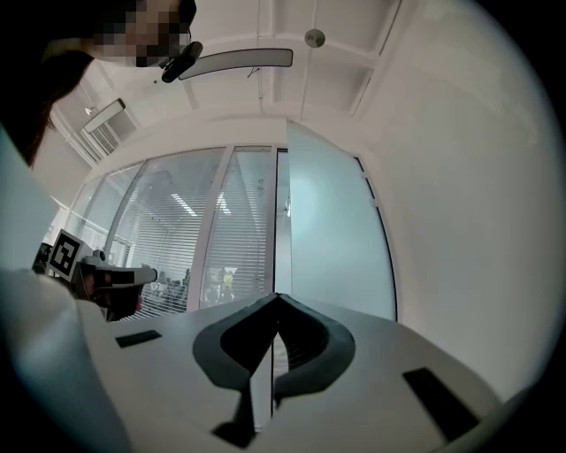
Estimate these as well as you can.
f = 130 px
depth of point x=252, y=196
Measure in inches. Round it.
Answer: 38 inches
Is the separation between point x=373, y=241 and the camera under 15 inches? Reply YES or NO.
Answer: NO
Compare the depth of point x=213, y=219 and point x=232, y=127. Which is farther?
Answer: point x=232, y=127
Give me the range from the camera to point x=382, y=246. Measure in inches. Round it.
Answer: 34 inches
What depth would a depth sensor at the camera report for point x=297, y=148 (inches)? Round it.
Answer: 30 inches
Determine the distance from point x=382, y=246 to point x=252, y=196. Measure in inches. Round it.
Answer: 42 inches
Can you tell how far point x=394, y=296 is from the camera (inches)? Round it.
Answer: 28 inches
